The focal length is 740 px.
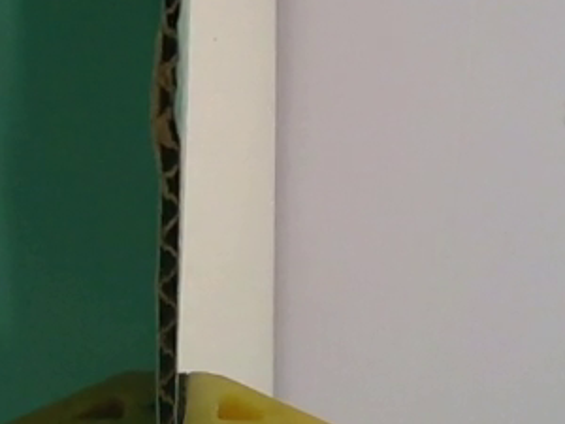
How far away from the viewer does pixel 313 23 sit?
1.608 ft

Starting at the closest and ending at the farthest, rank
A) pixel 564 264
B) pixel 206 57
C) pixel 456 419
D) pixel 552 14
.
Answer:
pixel 206 57, pixel 552 14, pixel 564 264, pixel 456 419

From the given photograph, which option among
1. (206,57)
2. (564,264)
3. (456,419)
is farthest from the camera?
(456,419)

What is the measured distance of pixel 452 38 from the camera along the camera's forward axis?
0.473 m

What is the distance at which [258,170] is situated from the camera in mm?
478

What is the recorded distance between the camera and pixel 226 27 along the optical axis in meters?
0.385

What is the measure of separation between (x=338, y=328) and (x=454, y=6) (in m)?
0.245

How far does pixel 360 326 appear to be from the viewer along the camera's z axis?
56.0cm

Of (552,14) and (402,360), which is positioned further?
(402,360)

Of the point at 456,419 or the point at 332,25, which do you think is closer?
the point at 332,25

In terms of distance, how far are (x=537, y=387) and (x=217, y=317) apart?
0.244 metres

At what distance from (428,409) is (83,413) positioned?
520 millimetres

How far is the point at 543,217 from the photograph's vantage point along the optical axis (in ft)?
1.640

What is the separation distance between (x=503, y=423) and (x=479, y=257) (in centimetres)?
12.5

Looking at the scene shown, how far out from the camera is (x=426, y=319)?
546mm

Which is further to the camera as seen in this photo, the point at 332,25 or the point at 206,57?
the point at 332,25

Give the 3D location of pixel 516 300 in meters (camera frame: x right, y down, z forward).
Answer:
(0.153, 0.057, 0.524)

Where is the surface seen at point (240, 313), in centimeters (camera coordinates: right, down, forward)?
(-2.8, 6.4, 47.5)

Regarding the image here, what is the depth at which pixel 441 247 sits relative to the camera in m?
0.524

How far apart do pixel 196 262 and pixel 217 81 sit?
0.313 feet

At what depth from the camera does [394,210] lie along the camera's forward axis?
523 millimetres

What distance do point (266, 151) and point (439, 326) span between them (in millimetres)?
177

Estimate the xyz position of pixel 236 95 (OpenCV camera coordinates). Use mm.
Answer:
(-26, -67, 417)
